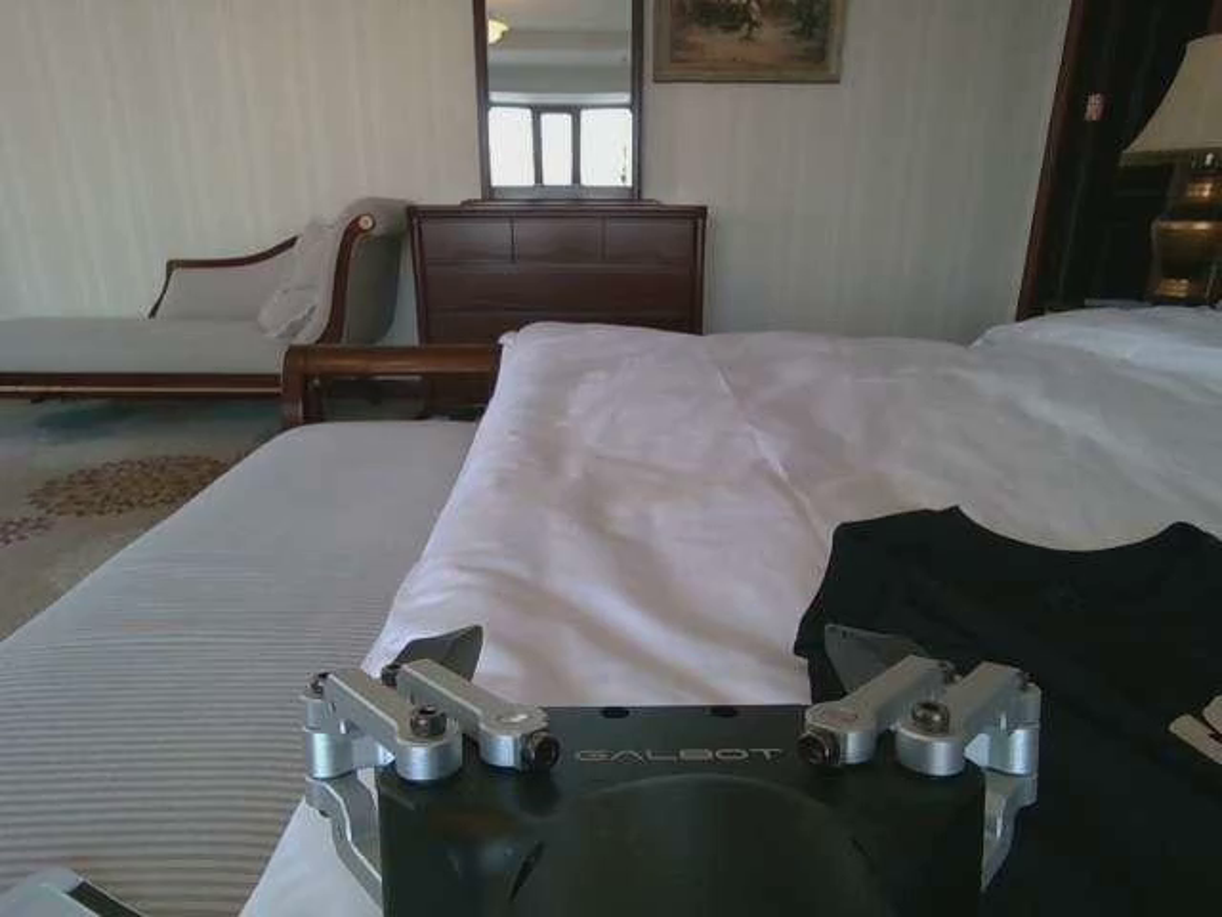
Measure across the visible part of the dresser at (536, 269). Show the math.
Real size ≈ 110.0 cm
Endpoints: (415, 275), (701, 261)
Size in pixels = √((701 - 415)² + (275 - 261)²) = 286 px
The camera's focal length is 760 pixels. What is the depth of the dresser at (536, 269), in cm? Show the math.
Distance from the camera = focal length · real size / size in pixels = 760 · 110.0 / 286 = 292.3 cm
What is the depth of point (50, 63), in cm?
301.5
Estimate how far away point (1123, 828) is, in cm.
28.0
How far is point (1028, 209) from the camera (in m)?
3.341
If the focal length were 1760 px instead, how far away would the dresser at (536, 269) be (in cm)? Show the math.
Distance from the camera = focal length · real size / size in pixels = 1760 · 110.0 / 286 = 676.9 cm
